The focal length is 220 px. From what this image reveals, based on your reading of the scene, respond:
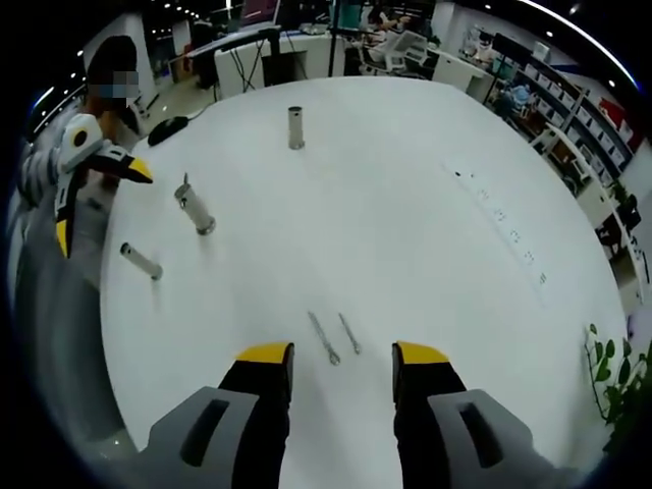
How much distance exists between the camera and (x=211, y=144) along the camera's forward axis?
0.303 m

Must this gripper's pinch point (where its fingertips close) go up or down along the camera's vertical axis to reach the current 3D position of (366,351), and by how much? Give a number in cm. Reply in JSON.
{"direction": "down", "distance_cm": 2.7}

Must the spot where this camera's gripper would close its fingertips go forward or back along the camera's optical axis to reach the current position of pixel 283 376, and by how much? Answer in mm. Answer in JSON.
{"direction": "back", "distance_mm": 49}

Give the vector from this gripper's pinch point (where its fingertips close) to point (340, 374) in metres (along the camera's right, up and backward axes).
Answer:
(0.000, -0.043, -0.035)

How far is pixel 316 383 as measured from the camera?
0.509ft

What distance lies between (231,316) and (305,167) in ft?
0.674

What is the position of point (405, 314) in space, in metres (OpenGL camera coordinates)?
(0.065, -0.061, -0.189)

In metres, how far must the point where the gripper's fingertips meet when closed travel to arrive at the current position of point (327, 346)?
0.052

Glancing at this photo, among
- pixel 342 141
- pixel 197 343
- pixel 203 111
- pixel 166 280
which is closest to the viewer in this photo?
pixel 197 343

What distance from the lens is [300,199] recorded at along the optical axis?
247 millimetres

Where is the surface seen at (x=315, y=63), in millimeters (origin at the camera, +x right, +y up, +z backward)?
(-184, 1654, -1389)

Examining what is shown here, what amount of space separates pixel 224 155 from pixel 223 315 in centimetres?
24.8

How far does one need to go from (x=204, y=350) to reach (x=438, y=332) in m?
0.223

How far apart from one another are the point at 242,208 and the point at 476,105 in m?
0.862

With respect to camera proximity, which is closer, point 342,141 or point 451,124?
point 342,141

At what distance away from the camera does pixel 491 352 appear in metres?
0.168

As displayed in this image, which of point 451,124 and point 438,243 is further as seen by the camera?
point 451,124

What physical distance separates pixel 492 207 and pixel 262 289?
1.117 ft

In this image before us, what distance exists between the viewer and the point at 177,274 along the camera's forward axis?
0.625 feet

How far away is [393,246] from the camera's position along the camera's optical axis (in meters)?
0.224

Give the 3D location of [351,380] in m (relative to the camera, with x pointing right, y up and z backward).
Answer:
(0.013, -0.110, -0.158)

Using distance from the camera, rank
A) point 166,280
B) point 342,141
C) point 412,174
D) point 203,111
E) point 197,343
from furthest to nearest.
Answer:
1. point 203,111
2. point 342,141
3. point 412,174
4. point 166,280
5. point 197,343

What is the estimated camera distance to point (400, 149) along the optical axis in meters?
0.313

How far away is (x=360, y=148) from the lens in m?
0.304

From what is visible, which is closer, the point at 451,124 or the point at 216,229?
the point at 216,229

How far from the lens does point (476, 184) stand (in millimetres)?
291

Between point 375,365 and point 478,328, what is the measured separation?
0.119 m
